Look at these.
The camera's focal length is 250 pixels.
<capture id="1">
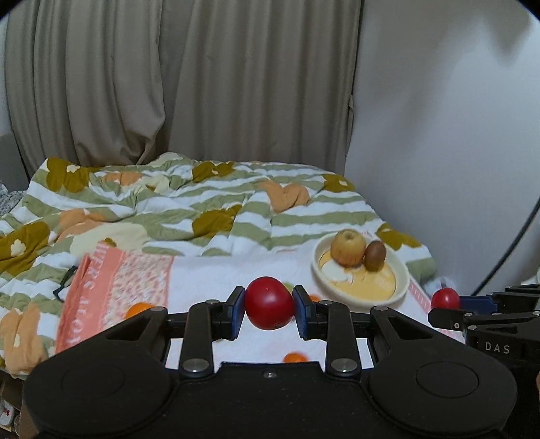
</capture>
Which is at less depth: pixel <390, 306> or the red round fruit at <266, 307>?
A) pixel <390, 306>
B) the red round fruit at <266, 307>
B) the red round fruit at <266, 307>
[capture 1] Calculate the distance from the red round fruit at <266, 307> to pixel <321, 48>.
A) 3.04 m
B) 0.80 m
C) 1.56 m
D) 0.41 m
C) 1.56 m
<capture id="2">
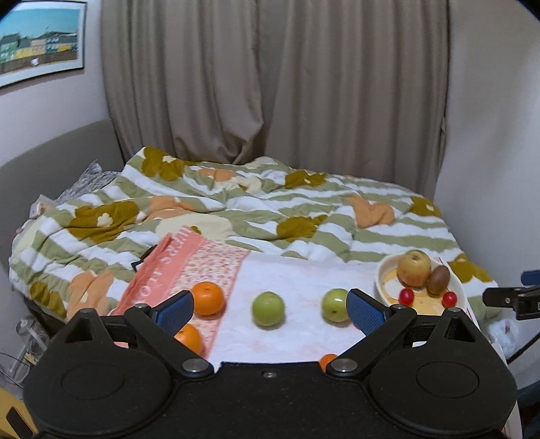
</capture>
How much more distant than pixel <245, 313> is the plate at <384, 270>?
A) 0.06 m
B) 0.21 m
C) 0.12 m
A) 0.06 m
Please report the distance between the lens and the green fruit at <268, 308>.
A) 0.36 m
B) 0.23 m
A) 0.36 m
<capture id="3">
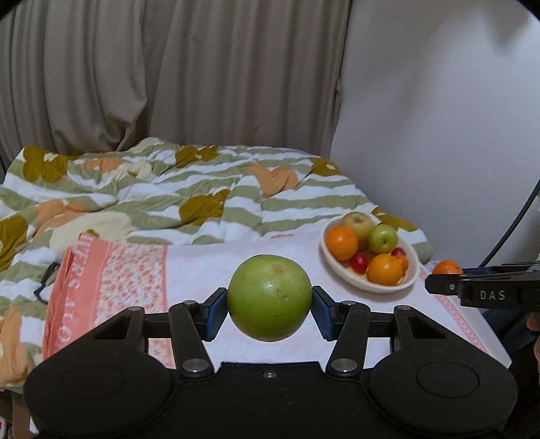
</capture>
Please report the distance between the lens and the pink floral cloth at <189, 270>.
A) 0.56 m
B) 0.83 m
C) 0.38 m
C) 0.38 m
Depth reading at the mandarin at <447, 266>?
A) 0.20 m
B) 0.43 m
A) 0.20 m
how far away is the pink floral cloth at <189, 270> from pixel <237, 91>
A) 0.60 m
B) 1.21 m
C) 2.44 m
B) 1.21 m
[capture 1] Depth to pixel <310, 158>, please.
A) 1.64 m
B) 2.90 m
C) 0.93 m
A) 1.64 m
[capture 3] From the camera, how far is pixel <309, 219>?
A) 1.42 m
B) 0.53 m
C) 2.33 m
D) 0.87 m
D) 0.87 m
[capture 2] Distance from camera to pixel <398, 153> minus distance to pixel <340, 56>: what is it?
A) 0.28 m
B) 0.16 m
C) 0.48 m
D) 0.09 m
A) 0.28 m
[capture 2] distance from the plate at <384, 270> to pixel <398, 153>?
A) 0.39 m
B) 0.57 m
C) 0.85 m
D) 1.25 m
D) 1.25 m
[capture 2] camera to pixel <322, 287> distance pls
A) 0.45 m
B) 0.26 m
A) 0.45 m
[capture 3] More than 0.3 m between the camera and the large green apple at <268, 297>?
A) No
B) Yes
A) No
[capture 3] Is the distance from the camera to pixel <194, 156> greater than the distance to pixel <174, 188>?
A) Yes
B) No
A) Yes
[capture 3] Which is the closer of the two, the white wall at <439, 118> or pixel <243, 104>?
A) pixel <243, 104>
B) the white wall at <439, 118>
B) the white wall at <439, 118>
